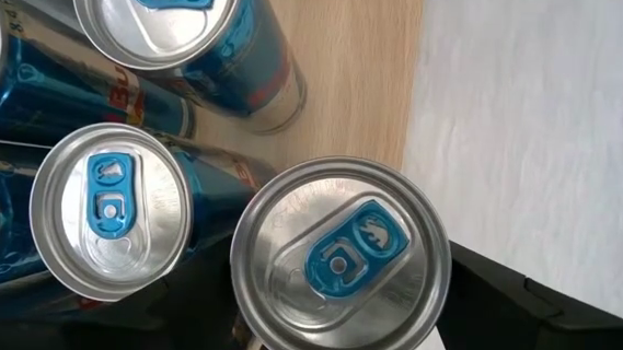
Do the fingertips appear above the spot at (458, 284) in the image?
yes
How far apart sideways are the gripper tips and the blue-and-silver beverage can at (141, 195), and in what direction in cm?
left 4.6
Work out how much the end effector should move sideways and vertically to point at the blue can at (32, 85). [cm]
left 9.1 and up 4.8
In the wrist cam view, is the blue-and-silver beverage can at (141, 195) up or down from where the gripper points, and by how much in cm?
up 2.5
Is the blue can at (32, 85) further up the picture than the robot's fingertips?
yes
